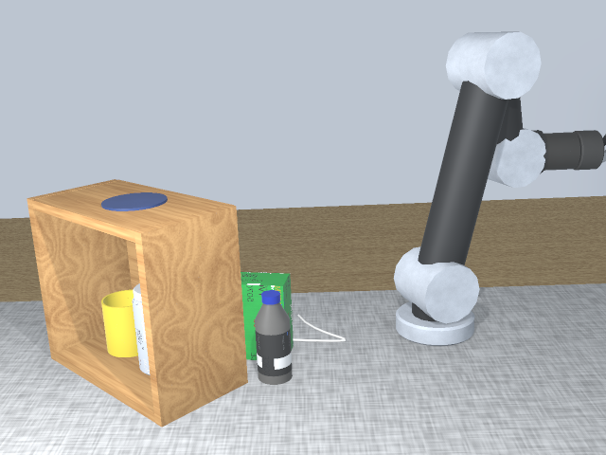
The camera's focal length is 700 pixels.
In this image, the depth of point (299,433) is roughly 0.990 metres.
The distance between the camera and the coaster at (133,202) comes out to 1.082 metres.
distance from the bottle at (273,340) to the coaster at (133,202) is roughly 0.309 metres
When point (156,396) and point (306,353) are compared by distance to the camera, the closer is point (156,396).
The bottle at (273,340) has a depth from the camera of 1.103 metres.
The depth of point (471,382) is 1.115 metres.
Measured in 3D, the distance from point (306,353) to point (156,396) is 0.315 metres.
